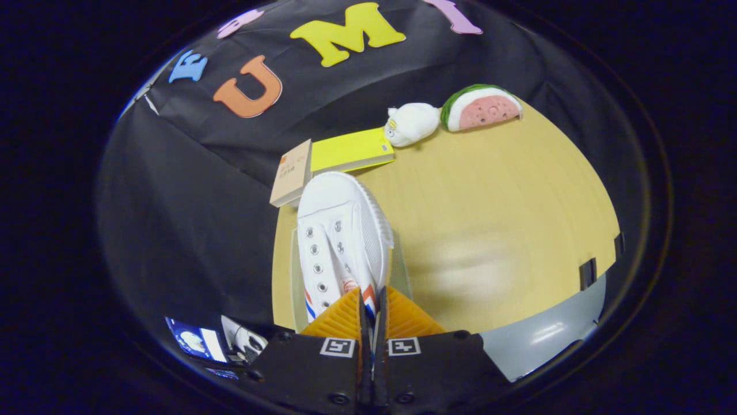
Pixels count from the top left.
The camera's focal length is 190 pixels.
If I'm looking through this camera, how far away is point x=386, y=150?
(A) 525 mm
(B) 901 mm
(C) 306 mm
(A) 525 mm
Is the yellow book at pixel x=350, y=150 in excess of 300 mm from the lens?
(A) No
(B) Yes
(B) Yes
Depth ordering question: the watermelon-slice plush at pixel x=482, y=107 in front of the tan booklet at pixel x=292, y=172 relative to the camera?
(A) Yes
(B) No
(A) Yes
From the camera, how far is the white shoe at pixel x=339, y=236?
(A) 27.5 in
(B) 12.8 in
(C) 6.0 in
(C) 6.0 in
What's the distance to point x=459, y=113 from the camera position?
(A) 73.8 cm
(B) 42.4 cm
(B) 42.4 cm
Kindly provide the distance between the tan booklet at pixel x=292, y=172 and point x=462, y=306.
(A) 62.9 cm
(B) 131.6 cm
(A) 62.9 cm
